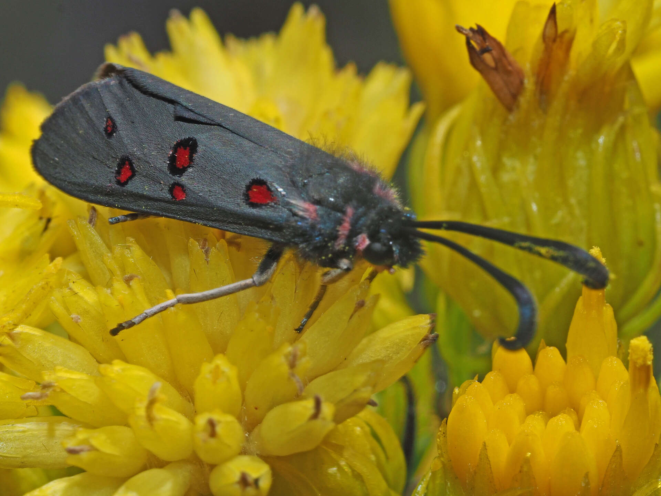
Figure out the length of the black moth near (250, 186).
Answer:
24 mm
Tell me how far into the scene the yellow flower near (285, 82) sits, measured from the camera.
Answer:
65 mm
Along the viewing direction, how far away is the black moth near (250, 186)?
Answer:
48 mm
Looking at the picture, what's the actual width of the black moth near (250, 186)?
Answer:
7 mm
